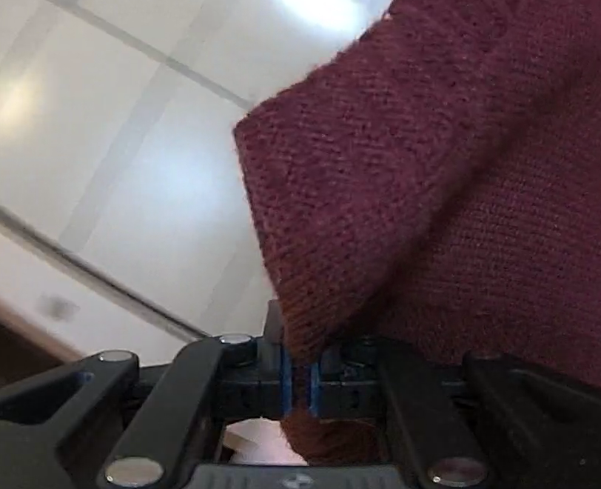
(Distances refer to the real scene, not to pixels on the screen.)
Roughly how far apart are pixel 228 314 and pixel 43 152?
940mm

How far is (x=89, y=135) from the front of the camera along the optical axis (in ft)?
6.405

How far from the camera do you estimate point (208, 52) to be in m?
2.006

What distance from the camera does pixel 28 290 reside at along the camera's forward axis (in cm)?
192.5

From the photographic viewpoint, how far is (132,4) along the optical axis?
6.404 feet

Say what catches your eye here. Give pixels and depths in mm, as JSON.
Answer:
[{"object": "glossy white wardrobe", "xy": [101, 61], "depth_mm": 1946}]

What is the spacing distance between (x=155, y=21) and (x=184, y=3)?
0.443ft

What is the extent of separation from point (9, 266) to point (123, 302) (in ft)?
1.554

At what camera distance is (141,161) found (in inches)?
78.21

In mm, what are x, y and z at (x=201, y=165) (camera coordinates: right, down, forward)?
(-370, -292, 2024)

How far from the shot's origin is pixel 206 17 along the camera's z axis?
1997 millimetres

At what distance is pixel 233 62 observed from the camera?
2.022 m

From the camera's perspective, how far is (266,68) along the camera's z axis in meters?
2.043

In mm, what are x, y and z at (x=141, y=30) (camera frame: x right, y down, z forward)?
(-622, -821, 1962)

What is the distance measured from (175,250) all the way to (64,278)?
1.459 ft
